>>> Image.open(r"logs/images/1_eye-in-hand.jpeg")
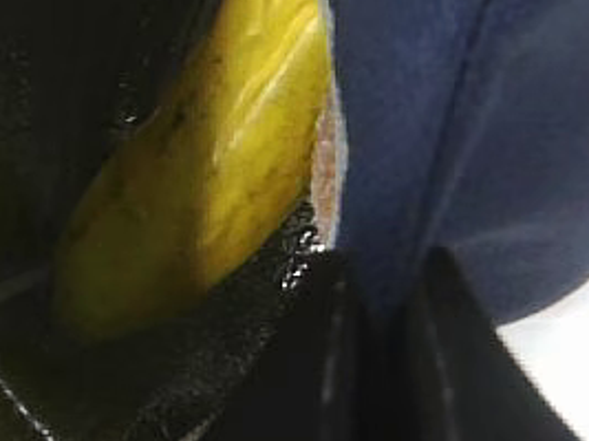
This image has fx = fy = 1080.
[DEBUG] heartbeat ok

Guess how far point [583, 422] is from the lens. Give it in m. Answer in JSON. {"value_m": 0.312}
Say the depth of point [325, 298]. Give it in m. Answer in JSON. {"value_m": 0.106}
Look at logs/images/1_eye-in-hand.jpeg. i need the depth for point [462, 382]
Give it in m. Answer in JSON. {"value_m": 0.090}
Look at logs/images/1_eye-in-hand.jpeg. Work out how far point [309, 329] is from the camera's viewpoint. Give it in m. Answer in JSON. {"value_m": 0.100}
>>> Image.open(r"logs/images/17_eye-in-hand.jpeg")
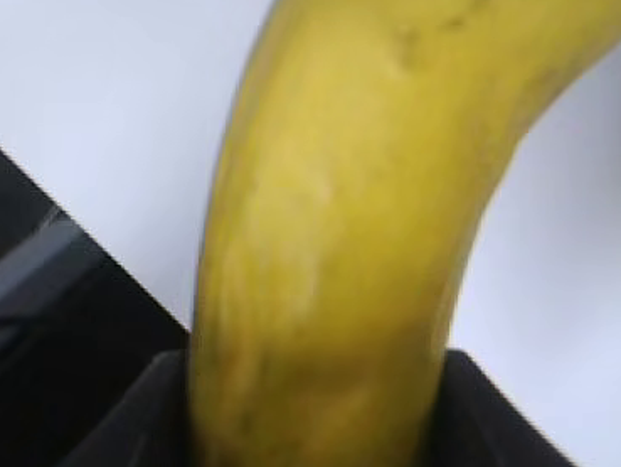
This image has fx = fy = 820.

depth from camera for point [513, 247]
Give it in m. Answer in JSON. {"value_m": 0.307}
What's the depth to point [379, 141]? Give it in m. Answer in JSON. {"value_m": 0.088}
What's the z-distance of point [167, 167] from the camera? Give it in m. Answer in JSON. {"value_m": 0.334}
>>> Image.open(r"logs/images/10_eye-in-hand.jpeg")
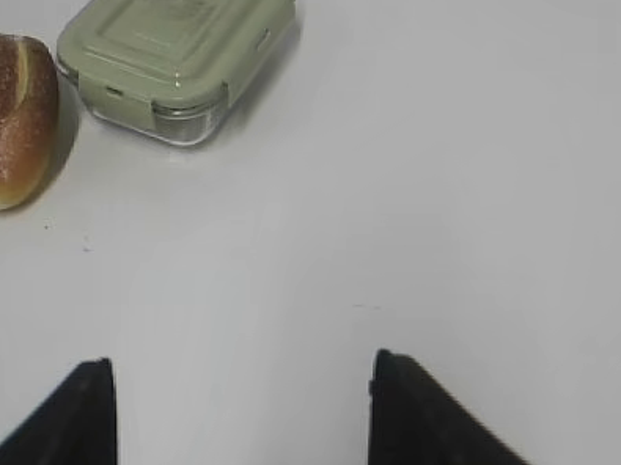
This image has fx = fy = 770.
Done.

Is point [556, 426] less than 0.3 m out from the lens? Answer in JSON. {"value": false}
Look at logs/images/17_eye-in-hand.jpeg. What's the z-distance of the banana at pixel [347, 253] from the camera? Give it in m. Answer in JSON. {"value_m": 0.091}
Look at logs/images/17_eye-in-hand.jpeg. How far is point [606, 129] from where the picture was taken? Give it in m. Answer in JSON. {"value_m": 0.292}
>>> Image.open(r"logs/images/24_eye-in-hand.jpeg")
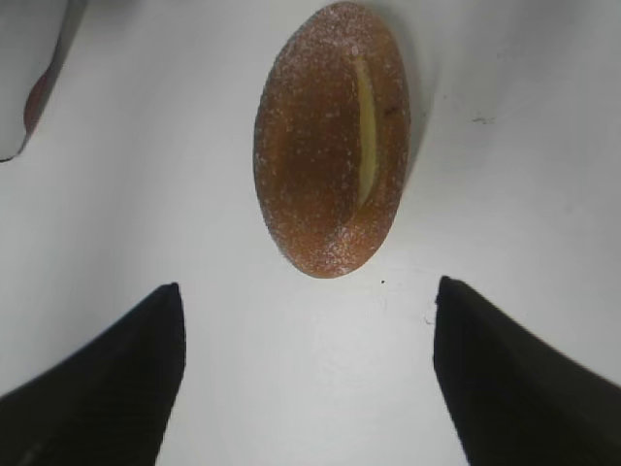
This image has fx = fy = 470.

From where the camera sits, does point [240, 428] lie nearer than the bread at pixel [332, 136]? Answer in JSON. {"value": false}
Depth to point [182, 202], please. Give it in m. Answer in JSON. {"value_m": 0.258}
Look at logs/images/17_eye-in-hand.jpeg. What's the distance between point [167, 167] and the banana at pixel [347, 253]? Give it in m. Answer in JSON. {"value_m": 0.253}
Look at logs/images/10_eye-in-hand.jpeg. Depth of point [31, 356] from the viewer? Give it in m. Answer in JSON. {"value_m": 0.371}
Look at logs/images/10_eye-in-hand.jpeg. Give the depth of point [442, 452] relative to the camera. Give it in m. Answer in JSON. {"value_m": 0.090}
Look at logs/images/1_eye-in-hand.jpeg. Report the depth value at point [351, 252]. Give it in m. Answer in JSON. {"value_m": 0.115}
